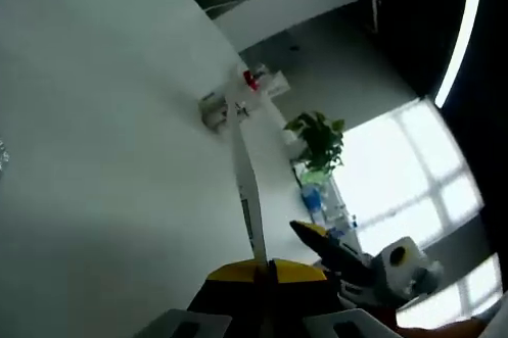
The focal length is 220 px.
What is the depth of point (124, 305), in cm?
12.5
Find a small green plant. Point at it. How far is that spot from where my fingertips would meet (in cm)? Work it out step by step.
Where the fingertips would meet: at (263, 244), depth ≈ 12.4 cm
Small green plant: at (321, 135), depth ≈ 119.1 cm
Ahead = object depth − fingertip depth = 119.1 − 12.4 = 106.7 cm
Right of the fingertips ≈ 30.7 cm
Down from the fingertips ≈ -19.7 cm
Distance = √(ahead² + right² + down²) = √(106.7² + 30.7² + (-19.7)²) = 112.8 cm
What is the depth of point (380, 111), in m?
2.580
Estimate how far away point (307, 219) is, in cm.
96.7
